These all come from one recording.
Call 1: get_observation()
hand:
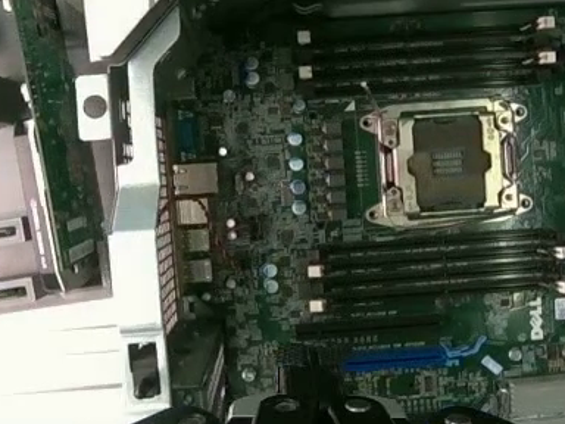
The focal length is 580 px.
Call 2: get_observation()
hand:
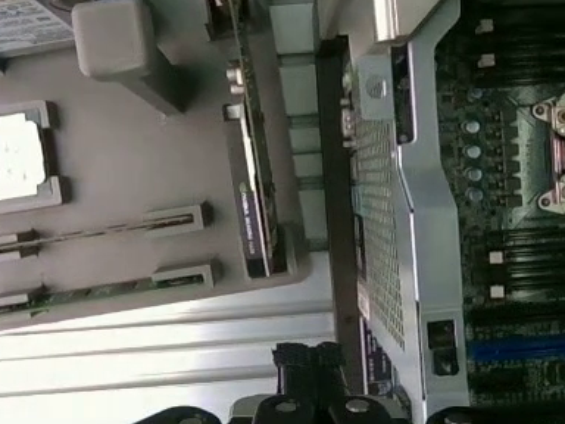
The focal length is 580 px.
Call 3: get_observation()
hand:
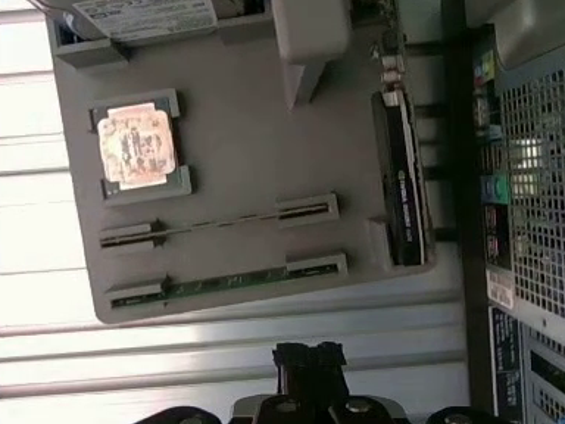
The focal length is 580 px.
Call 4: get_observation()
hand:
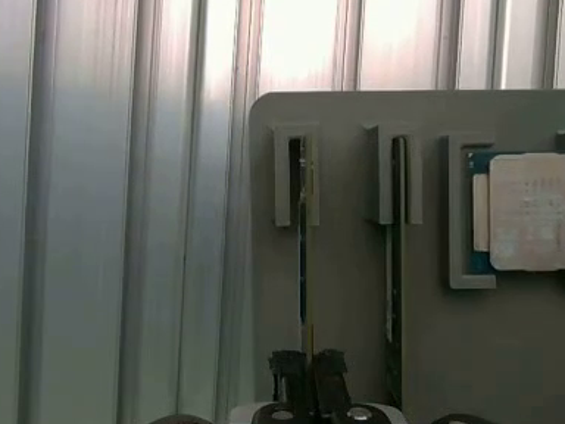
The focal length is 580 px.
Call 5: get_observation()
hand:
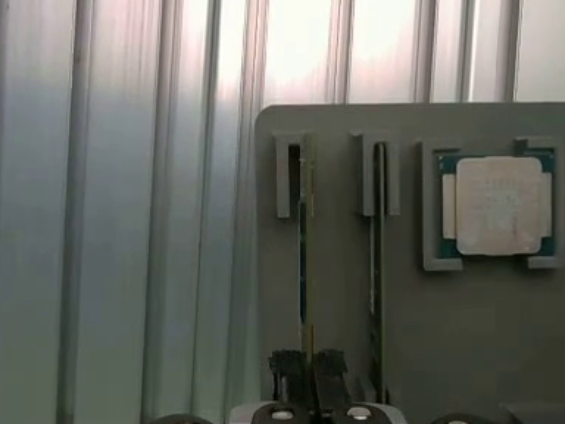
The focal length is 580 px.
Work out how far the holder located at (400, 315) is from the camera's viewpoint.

0.266 meters

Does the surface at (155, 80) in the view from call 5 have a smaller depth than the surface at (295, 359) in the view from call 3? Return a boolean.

false

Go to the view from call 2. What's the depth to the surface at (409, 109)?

0.219 meters

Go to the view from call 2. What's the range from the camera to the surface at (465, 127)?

0.348 meters

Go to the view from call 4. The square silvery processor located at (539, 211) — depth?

0.211 meters

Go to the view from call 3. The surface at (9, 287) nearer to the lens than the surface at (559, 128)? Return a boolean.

false

